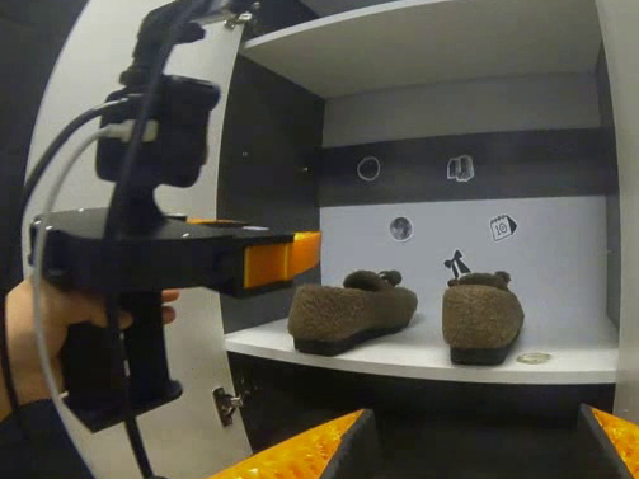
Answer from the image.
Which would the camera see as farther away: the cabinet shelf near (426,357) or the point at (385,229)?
point at (385,229)
